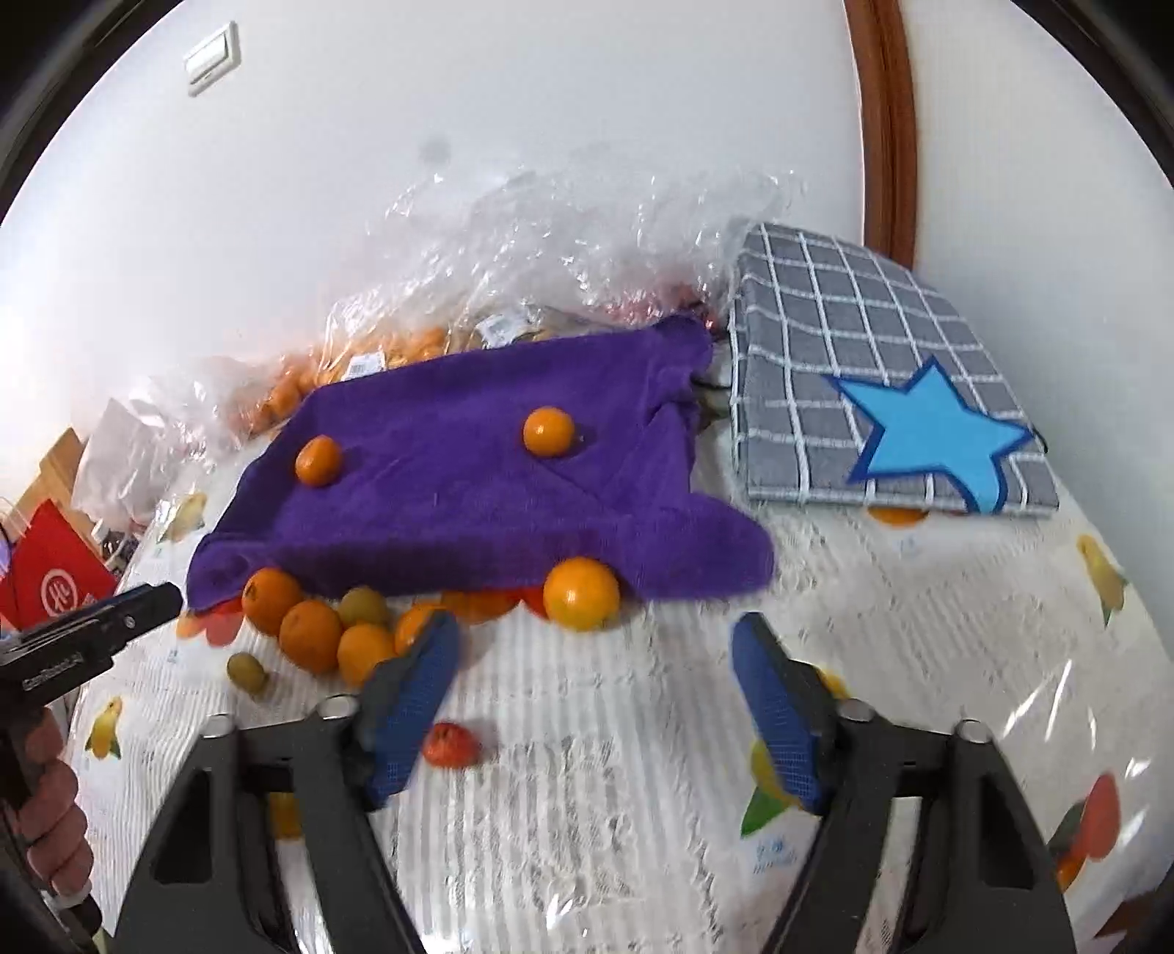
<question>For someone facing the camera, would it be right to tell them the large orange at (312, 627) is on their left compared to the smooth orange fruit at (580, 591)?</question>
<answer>no</answer>
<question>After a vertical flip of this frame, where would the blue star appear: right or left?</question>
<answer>right</answer>
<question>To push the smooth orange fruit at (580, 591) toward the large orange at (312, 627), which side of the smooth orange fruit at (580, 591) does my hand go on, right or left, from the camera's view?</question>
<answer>right</answer>
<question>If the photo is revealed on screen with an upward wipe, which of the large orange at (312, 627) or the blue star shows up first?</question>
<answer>the large orange</answer>
